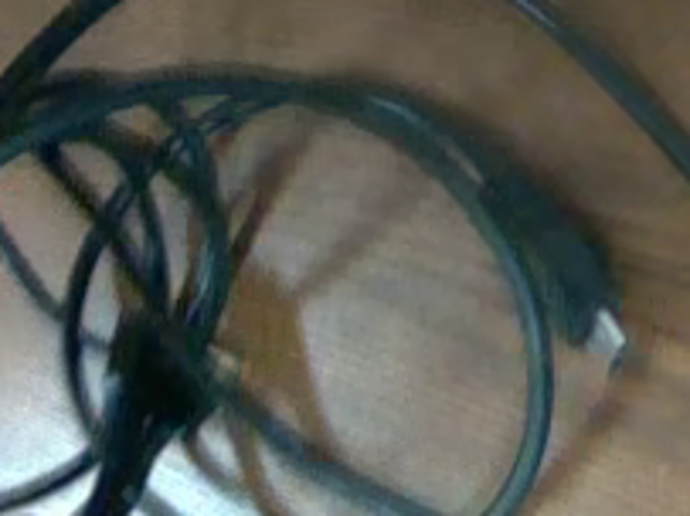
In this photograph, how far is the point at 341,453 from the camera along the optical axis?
0.947 feet

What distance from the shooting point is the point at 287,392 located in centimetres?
29.8

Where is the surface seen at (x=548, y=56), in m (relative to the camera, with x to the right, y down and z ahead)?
(0.048, -0.047, 0.252)

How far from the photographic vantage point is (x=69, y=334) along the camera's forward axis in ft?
1.11

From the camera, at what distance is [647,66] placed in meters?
0.24

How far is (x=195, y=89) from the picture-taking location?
283mm

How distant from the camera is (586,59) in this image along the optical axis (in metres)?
0.24

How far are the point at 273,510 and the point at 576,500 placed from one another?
88 millimetres

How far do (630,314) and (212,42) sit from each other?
14.2 centimetres

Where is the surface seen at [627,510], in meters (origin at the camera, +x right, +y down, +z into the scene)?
(0.063, 0.056, 0.243)

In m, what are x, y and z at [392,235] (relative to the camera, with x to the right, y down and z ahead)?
(0.013, -0.006, 0.279)

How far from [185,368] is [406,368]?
0.07 metres

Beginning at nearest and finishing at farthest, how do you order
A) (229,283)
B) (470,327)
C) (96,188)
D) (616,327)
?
1. (616,327)
2. (470,327)
3. (229,283)
4. (96,188)

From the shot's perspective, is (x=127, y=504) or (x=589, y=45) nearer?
(x=589, y=45)

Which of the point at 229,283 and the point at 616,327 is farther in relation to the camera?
the point at 229,283

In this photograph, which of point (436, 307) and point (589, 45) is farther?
point (436, 307)

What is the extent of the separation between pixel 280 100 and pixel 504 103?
0.06 m

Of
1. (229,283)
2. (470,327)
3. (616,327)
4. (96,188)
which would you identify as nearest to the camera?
(616,327)

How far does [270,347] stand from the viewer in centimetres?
30.2

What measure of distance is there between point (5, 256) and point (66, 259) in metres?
0.02

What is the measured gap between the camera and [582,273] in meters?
0.24

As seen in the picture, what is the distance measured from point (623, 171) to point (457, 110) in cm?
4.6

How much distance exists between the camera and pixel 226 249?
11.99 inches
